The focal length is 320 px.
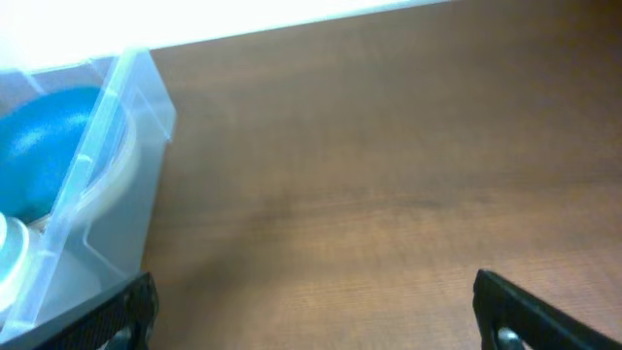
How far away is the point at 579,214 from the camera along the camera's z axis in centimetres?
30.9

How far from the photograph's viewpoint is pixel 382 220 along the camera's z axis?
0.332 meters

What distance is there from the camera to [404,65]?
0.477 meters

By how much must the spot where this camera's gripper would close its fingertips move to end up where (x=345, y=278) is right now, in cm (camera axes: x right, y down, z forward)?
(3.6, 6.5, 20.6)

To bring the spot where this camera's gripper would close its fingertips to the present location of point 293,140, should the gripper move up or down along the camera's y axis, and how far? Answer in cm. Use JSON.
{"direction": "up", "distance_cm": 7.8}

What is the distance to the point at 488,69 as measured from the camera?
1.476ft

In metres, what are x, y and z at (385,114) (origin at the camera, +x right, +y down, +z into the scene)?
(0.103, -0.080, 0.421)

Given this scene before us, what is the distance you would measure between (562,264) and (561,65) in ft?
0.999

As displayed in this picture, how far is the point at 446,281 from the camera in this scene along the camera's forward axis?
288mm

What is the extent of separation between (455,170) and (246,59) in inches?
14.85

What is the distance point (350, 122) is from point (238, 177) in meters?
0.162

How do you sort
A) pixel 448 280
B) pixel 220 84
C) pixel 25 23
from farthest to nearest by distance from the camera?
1. pixel 25 23
2. pixel 220 84
3. pixel 448 280

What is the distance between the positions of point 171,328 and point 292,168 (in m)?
0.207

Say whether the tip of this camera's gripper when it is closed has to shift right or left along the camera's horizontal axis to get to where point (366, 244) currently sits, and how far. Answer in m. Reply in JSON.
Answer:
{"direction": "right", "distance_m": 0.059}

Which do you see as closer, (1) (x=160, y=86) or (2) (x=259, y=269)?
(2) (x=259, y=269)

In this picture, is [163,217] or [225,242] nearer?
[225,242]

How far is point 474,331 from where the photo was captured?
0.262m

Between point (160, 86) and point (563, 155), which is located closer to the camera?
point (563, 155)

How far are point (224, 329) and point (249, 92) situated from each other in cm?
33.0

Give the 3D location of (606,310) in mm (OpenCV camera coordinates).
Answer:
(247, 113, 260)

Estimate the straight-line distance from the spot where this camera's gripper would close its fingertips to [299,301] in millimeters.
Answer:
216

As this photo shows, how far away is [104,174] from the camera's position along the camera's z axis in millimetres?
279

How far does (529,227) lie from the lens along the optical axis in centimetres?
30.8

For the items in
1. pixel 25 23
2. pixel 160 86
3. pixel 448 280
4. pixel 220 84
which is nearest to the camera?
pixel 448 280

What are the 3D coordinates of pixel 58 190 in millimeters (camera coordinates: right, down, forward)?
(-300, 19, 376)

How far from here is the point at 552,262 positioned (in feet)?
0.940

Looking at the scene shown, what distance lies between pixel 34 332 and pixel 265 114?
402 mm
